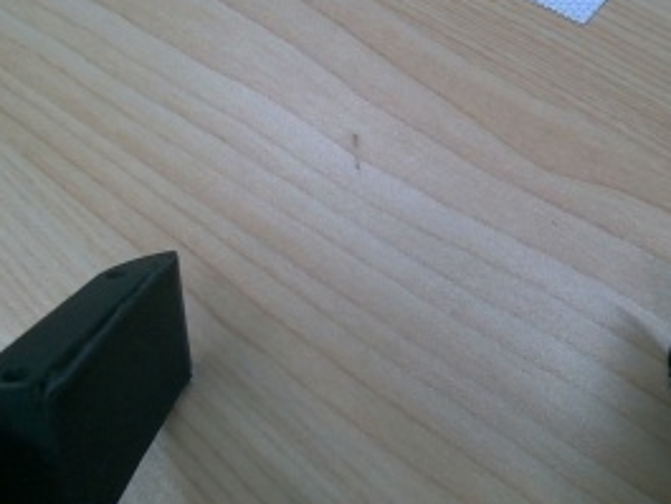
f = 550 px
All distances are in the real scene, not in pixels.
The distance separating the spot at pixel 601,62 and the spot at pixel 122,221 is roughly 0.127 m.
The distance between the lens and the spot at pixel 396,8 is 0.153 m.
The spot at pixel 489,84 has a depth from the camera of 0.139 m.
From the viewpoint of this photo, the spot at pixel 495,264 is 0.121 m away.
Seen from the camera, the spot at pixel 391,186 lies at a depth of 0.131 m.
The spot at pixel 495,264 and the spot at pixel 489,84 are 0.050 m apart.
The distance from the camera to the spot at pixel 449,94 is 0.140 m.
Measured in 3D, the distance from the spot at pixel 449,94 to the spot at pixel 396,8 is 0.034 m.
